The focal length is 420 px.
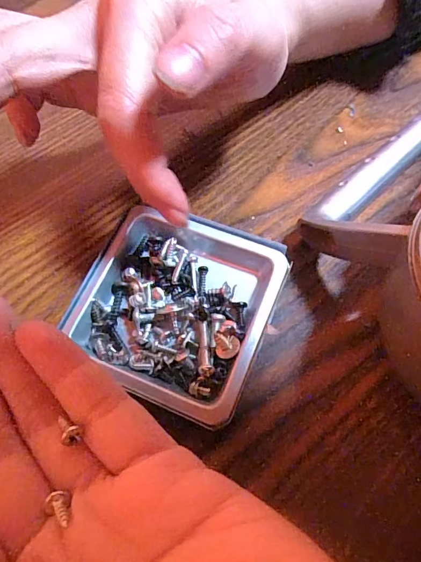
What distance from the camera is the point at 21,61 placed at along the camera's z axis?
128 millimetres

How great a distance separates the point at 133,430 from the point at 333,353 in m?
0.085

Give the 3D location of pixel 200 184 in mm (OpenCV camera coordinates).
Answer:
(-5, -47, 202)

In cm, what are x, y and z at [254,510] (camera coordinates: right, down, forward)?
(1.0, 5.2, 9.6)

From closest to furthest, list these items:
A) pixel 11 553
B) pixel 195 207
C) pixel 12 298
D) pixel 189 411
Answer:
pixel 11 553 < pixel 189 411 < pixel 12 298 < pixel 195 207

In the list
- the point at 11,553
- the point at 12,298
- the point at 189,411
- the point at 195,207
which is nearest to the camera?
the point at 11,553

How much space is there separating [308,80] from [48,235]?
166 millimetres

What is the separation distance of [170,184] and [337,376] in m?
0.092

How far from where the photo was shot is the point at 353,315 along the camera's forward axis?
16.7cm

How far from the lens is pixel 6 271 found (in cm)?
17.9

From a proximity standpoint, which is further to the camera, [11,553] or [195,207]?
[195,207]

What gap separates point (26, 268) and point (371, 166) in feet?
0.519

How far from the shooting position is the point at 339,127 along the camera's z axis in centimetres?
21.9

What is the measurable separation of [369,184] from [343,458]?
11.4 centimetres

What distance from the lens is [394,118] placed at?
0.223 metres

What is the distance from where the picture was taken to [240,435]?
0.144 metres

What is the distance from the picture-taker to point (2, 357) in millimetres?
111

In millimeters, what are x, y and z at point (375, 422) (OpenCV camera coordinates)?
(57, 49, 146)

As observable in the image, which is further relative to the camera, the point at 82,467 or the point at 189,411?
the point at 189,411

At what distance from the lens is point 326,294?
0.565ft

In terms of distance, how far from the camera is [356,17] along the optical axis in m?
0.204

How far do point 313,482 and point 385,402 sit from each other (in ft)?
0.126

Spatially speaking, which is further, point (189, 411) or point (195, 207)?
point (195, 207)
